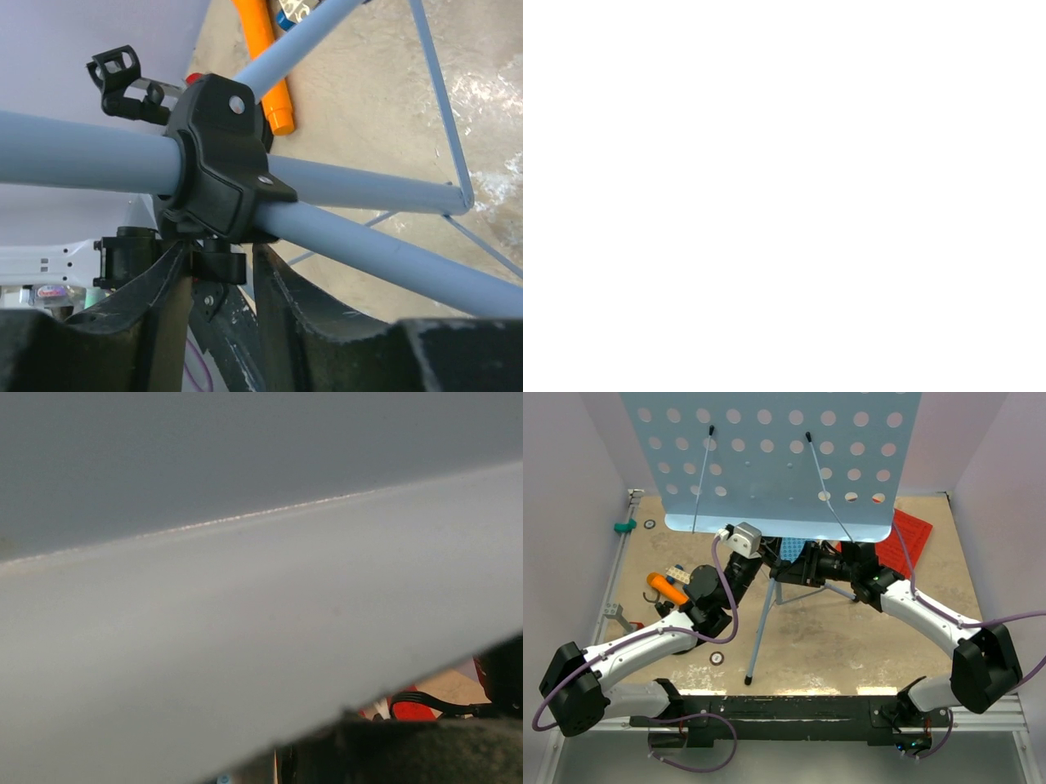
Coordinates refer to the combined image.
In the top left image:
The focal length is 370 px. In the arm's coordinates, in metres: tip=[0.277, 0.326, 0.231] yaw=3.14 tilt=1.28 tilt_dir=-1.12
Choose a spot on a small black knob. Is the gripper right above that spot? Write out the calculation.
Small black knob: pixel (219, 263)
Going straight down, the gripper lands at: (465, 273)
Gap right in the picture ≈ 0.025 m, after correcting for the viewing angle (in raw pixels, the point is left of the landing spot)
Gap up in the picture ≈ 0.000 m
Picture right, in the arm's axes = (cos(yaw), sin(yaw)) = (cos(3.14), sin(3.14)) = (-1.000, 0.002)
Picture up, in the arm's axes = (-sin(yaw), cos(yaw)) = (-0.002, -1.000)
Move = gap right × picture right + gap up × picture up = 0.025 × (-1.000, 0.002) + 0.000 × (-0.002, -1.000) = (-0.025, 0.000) m
New position = tip + move = (0.277, 0.326) + (-0.025, 0.000) = (0.252, 0.326) m
Distance to move = √((-0.025)² + 0.000²) = 0.025 m
Lined up (within 0.02 m)? 0.025 ≥ 0.02, so no
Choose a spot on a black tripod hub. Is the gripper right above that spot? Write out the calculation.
Black tripod hub: pixel (219, 154)
Going straight down, the gripper lands at: (465, 273)
Gap right in the picture ≈ 0.039 m, after correcting for the viewing angle (in raw pixels, the point is left of the landing spot)
Gap up in the picture ≈ 0.031 m
Picture right, in the arm's axes = (cos(yaw), sin(yaw)) = (cos(3.14), sin(3.14)) = (-1.000, 0.002)
Picture up, in the arm's axes = (-sin(yaw), cos(yaw)) = (-0.002, -1.000)
Move = gap right × picture right + gap up × picture up = 0.039 × (-1.000, 0.002) + 0.031 × (-0.002, -1.000) = (-0.039, -0.031) m
New position = tip + move = (0.277, 0.326) + (-0.039, -0.031) = (0.238, 0.295) m
Distance to move = √((-0.039)² + (-0.031)²) = 0.050 m
Lined up (within 0.02 m)? 0.050 ≥ 0.02, so no
